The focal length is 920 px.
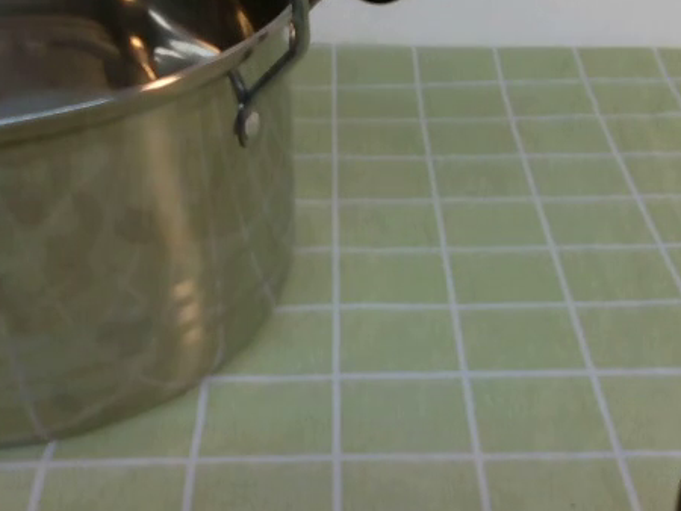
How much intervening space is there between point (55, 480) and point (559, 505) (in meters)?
0.17

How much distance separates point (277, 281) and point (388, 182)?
10.2cm

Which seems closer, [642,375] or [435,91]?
[642,375]

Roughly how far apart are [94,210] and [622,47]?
39.7 centimetres

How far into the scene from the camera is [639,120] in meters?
0.49

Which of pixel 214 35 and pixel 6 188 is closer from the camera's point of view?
pixel 6 188

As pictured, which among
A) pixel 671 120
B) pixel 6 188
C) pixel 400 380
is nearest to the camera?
pixel 6 188

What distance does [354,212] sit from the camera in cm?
42.2

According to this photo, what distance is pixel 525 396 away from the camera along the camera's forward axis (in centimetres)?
33.6

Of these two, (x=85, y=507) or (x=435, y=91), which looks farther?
(x=435, y=91)

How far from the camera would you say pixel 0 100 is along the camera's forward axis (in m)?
0.40

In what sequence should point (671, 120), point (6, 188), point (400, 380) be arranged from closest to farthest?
point (6, 188) < point (400, 380) < point (671, 120)

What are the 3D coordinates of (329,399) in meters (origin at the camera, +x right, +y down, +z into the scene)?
(-0.004, 0.053, 0.333)

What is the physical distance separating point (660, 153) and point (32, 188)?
33.1cm

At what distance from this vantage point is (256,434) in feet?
1.05

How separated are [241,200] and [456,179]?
165mm

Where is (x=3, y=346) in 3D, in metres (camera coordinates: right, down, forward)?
(-0.101, 0.028, 0.280)

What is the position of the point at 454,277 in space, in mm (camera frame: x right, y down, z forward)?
(49, 9, 388)

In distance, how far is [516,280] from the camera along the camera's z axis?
0.39m

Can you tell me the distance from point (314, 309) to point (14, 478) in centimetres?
12.7

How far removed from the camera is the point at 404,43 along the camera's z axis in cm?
55.9

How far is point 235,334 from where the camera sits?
34.0 cm

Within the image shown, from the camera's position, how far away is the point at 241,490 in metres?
0.30
